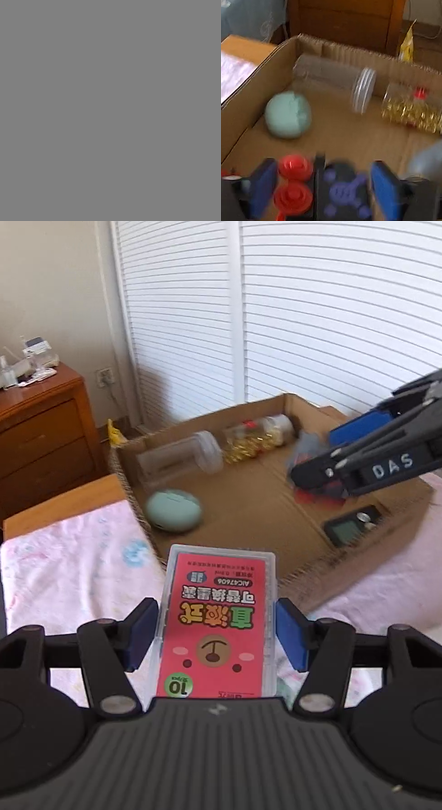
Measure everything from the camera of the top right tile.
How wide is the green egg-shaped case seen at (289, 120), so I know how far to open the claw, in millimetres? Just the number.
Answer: 51
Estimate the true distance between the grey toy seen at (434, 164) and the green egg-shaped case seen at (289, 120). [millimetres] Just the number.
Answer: 152
